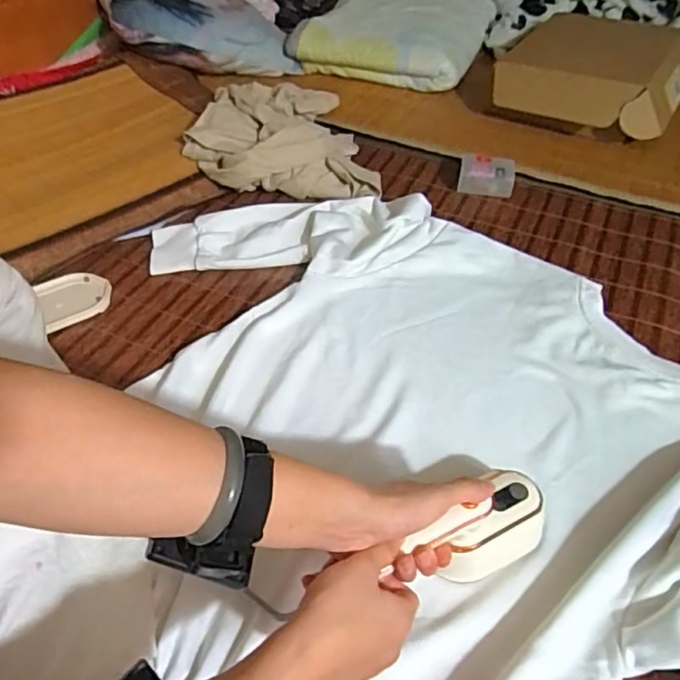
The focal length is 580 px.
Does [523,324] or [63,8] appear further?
[63,8]

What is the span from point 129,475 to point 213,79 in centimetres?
102.9

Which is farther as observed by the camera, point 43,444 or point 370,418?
point 370,418

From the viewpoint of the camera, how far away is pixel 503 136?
997mm

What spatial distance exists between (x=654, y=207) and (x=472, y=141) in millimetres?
302

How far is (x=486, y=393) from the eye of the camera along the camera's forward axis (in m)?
0.650

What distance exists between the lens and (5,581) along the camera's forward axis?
1.379 ft

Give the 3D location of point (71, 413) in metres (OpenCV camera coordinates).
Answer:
(-0.133, 0.036, 0.285)

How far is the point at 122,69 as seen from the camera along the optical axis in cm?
104.1

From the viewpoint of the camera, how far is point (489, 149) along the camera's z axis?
973 mm

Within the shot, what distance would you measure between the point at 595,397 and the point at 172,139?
2.375ft

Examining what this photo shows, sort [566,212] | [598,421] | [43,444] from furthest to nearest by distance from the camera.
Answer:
[566,212] → [598,421] → [43,444]

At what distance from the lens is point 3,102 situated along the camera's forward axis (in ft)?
3.087

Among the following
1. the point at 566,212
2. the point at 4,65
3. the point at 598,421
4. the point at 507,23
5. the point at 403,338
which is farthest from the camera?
the point at 507,23

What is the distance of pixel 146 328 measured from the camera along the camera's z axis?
0.711m

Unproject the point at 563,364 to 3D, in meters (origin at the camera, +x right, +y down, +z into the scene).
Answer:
(0.254, 0.027, 0.674)

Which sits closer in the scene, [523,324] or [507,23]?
[523,324]

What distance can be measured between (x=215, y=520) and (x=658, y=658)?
1.172 ft

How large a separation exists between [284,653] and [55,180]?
2.501 ft

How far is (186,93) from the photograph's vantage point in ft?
3.340

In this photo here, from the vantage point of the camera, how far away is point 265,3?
1312 mm

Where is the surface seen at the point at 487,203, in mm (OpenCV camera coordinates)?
(220, -205, 882)

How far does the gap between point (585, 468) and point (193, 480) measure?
16.61 inches
